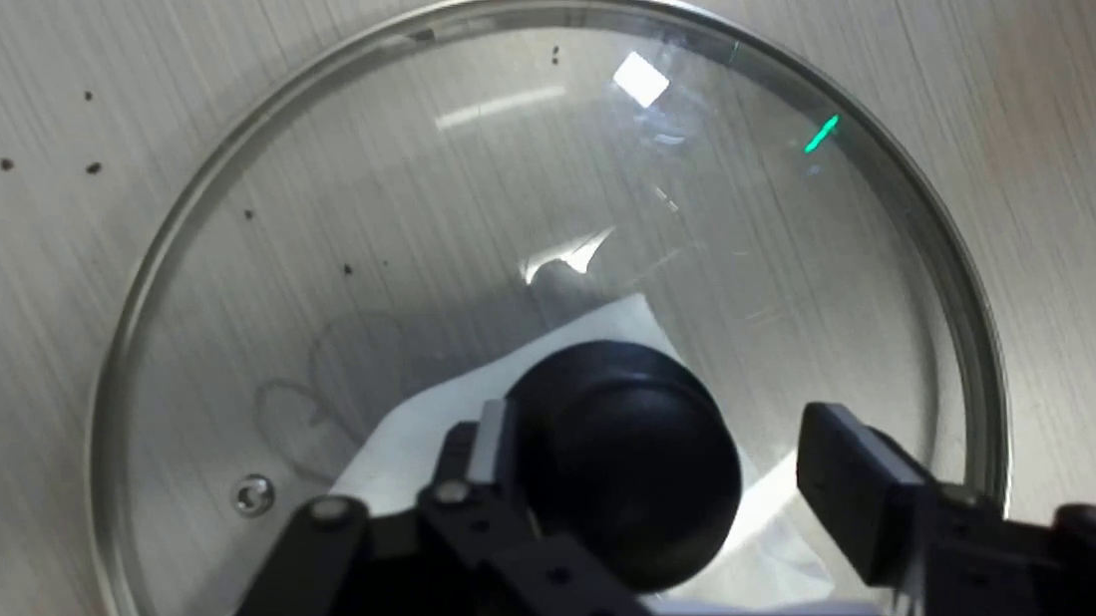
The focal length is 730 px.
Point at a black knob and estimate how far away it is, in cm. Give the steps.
Pixel: (630, 459)
Edge pixels: (573, 347), (683, 582)
Size in pixels = √((683 − 573)² + (582 − 347)²) = 259 px
Actual size ≈ 5.9 cm
Distance = focal length × actual size / size in pixels = 730 × 5.9 / 259 = 16.6 cm
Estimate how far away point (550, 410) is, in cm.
16.1
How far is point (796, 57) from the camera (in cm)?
21.6
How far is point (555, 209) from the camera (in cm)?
21.4
